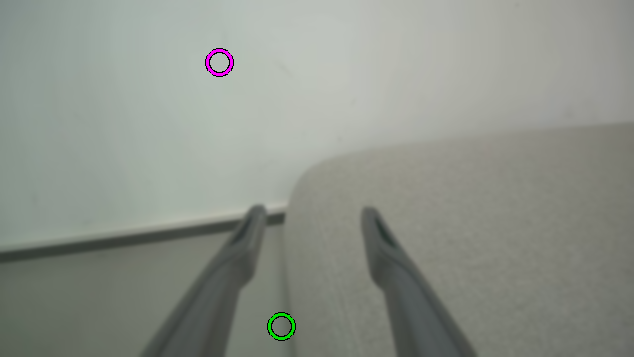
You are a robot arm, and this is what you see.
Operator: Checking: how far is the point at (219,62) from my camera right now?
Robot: 46.8 centimeters from the camera.
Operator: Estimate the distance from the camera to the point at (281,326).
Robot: 49.9 centimeters from the camera.
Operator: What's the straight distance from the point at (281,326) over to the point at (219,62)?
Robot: That's roughly 54.7 centimeters.
